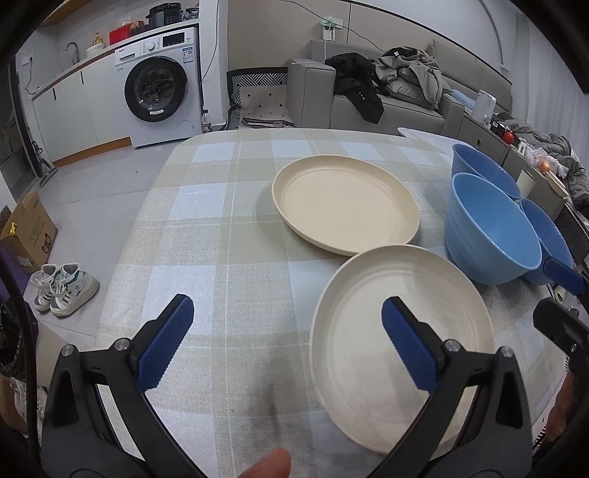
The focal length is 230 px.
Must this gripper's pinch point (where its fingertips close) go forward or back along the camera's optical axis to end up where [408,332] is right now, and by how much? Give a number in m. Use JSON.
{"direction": "back", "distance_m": 0.051}

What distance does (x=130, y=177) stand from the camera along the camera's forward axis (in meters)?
1.54

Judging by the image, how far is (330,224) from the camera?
328mm

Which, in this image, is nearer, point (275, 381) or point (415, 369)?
point (415, 369)

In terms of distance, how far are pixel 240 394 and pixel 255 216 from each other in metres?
0.25

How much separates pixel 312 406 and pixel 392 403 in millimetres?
76

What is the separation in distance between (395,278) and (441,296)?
0.07 metres

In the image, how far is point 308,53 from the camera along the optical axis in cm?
169.3

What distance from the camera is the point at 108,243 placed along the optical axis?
1.05 metres

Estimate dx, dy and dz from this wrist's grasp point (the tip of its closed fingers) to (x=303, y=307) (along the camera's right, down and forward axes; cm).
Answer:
(2.3, 4.8, 11.4)

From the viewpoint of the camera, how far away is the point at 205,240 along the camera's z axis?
307mm

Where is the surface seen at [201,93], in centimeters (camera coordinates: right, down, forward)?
(-68.2, -117.9, 154.6)

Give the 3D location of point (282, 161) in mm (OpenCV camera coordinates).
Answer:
(-1, -156, 470)

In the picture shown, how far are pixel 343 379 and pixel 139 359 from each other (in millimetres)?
176

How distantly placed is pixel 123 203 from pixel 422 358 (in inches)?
68.37

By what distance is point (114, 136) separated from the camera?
5.398 feet

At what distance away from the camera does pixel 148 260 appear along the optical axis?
275mm

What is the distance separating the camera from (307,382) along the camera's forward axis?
186mm

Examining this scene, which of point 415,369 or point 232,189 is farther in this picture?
point 232,189

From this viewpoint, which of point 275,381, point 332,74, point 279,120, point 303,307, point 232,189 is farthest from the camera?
point 279,120

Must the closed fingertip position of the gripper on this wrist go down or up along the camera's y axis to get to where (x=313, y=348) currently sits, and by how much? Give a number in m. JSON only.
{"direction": "down", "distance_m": 0.064}

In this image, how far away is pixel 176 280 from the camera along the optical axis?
25.8 centimetres

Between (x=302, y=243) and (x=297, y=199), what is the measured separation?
9.2 cm

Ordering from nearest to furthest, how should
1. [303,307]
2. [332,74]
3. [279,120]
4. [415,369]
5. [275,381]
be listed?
[415,369], [275,381], [303,307], [332,74], [279,120]

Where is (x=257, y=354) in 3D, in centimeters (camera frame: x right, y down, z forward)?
(-2.5, 12.1, 20.5)

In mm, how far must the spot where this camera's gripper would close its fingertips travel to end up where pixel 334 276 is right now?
103

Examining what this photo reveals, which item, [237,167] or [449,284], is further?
[237,167]
